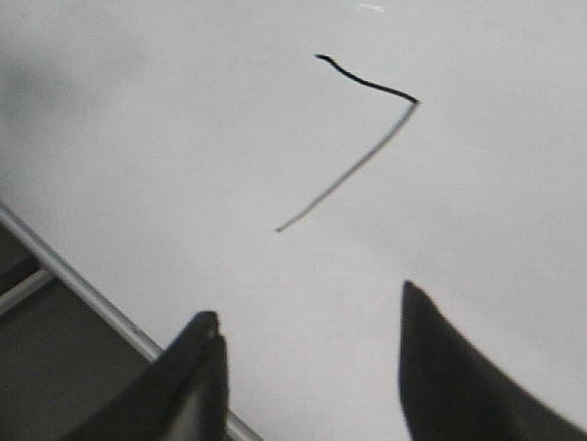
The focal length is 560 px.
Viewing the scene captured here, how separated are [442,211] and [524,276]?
2.29 inches

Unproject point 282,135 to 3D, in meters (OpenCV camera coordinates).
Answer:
(-0.008, -0.059, 0.390)

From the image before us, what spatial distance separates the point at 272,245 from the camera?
0.403 meters

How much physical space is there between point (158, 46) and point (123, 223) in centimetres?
15.2

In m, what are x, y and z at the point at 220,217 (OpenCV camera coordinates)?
(-0.055, -0.003, 0.427)

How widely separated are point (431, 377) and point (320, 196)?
0.952ft

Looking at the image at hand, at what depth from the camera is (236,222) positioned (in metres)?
0.419

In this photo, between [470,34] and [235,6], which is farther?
[235,6]

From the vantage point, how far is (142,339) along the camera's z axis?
492 mm

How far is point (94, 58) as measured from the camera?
1.570 ft

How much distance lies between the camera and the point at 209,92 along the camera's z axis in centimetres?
41.9

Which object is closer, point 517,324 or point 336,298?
point 517,324

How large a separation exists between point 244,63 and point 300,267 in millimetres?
150

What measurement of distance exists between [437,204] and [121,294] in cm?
29.5

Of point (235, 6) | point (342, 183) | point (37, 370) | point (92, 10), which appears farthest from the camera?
point (37, 370)

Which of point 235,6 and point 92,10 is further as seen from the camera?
point 92,10

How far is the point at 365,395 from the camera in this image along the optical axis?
372 mm

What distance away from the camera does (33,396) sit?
115.8 centimetres

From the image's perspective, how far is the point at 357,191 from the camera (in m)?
0.364

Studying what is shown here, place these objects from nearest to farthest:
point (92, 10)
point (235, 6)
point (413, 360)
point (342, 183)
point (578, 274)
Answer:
point (413, 360) < point (578, 274) < point (342, 183) < point (235, 6) < point (92, 10)

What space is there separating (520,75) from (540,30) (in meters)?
0.025

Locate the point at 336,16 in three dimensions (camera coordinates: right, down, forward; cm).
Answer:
(2.8, -13.1, 35.8)

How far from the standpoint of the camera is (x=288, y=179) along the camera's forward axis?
39.0cm
